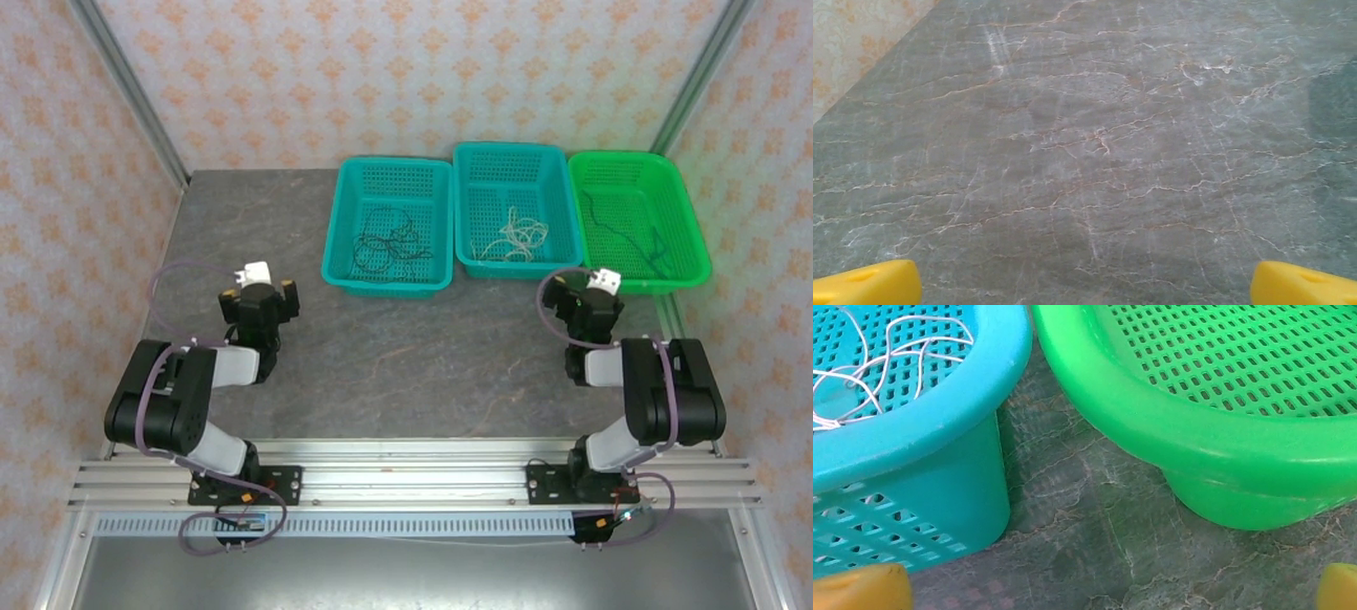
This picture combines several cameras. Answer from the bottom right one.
In the wrist camera view, aligning the jaws with the green basket at 1119,380 takes a move of 0.1 cm right and 4.4 cm up.
The photo places the green basket at 1119,380 at a depth of 8.7 cm.
